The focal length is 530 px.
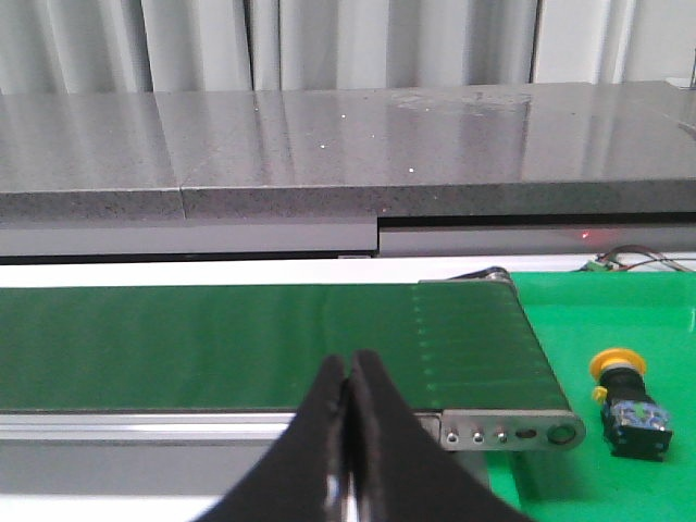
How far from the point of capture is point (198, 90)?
3.895 ft

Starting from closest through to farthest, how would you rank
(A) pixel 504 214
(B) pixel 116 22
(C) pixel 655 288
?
(C) pixel 655 288
(A) pixel 504 214
(B) pixel 116 22

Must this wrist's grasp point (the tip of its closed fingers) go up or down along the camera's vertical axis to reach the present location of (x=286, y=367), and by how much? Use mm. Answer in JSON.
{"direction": "down", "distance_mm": 46}

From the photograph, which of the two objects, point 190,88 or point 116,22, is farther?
point 190,88

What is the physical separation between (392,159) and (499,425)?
0.425 metres

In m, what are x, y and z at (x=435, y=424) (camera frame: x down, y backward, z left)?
(0.102, -0.312, -0.053)

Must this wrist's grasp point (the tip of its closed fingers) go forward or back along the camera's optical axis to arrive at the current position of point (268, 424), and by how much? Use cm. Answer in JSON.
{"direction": "forward", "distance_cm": 20.4}

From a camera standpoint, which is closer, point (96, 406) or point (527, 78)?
point (96, 406)

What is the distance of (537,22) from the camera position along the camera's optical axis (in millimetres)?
1100

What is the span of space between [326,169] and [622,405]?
1.328ft

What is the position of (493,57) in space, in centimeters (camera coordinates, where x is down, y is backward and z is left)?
(-40.7, -114.6, -31.6)

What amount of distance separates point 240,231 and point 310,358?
30.6cm

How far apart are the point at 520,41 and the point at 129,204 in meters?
0.873

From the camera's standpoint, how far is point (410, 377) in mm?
339

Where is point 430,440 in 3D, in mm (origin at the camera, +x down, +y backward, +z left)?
(28, -79, -13)

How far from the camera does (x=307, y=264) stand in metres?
0.628

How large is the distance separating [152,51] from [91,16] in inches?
5.51

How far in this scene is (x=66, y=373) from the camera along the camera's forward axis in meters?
0.355

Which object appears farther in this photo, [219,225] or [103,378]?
[219,225]

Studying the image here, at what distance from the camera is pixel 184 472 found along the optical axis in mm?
368

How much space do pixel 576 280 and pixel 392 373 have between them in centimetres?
26.6

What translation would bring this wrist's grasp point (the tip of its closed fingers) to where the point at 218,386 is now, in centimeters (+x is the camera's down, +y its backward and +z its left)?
(5.5, -22.2, 8.3)

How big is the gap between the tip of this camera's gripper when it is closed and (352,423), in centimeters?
2.7

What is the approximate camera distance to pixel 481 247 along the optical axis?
63.8 cm

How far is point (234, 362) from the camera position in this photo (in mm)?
360

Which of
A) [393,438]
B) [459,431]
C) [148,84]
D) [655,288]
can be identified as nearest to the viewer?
[393,438]

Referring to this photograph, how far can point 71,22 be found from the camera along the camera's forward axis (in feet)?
3.619
